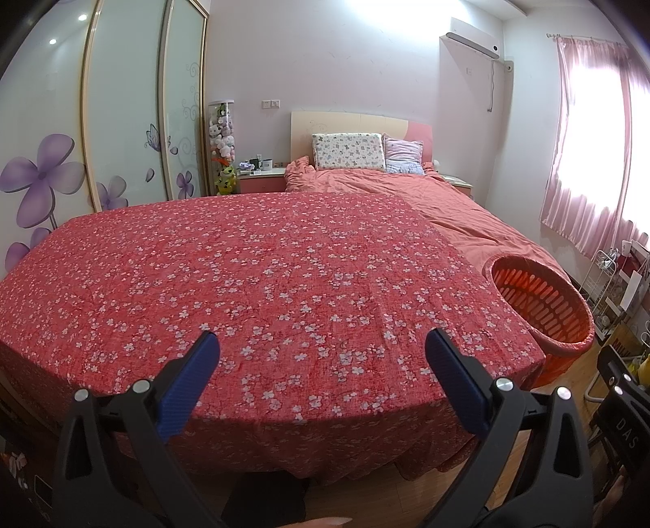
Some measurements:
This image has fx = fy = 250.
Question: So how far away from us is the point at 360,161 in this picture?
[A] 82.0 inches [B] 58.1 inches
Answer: [A]

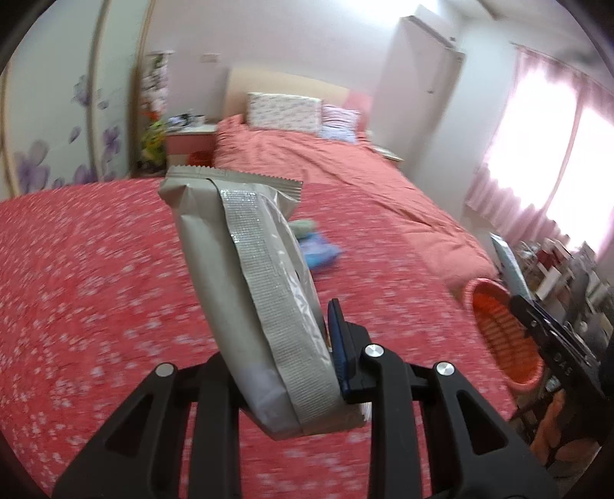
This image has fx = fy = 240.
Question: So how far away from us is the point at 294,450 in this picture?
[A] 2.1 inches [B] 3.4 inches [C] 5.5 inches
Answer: [C]

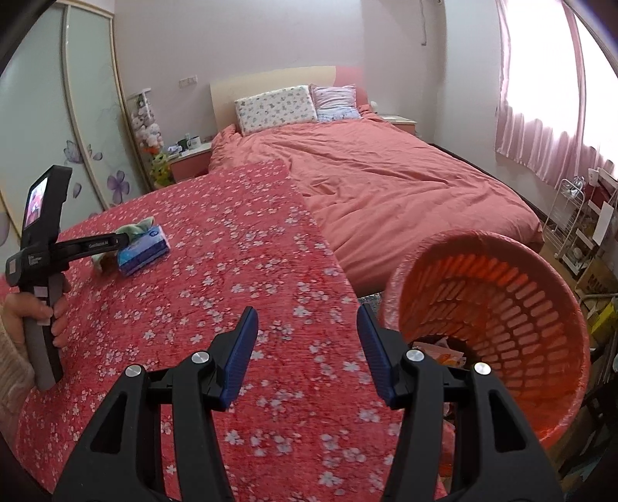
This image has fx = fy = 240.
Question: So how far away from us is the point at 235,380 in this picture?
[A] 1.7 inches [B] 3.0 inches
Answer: [B]

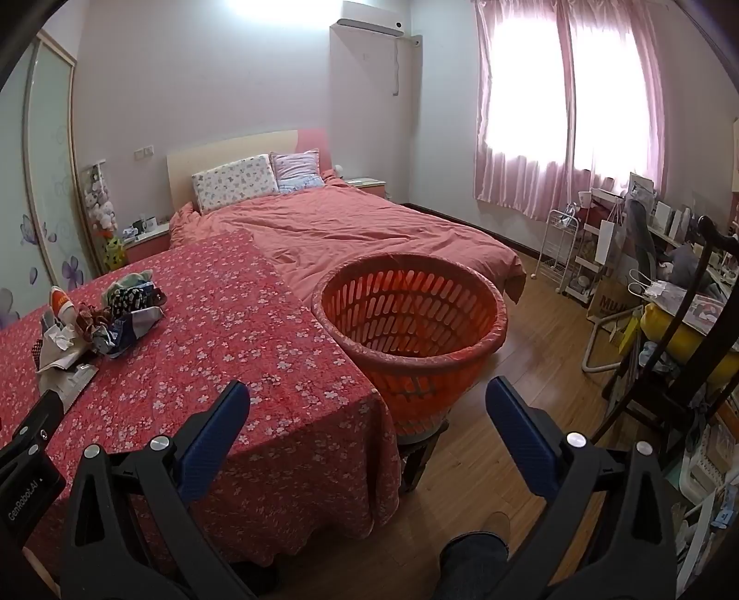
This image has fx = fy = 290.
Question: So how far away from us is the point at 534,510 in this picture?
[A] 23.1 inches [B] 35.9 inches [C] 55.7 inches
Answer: [A]

